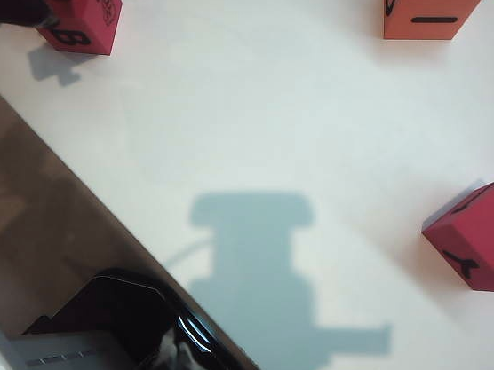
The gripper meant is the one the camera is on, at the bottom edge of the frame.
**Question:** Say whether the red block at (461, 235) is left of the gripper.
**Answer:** No

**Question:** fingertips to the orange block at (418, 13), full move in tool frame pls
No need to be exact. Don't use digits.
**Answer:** Right: six inches, then up: two inches, then forward: ten inches

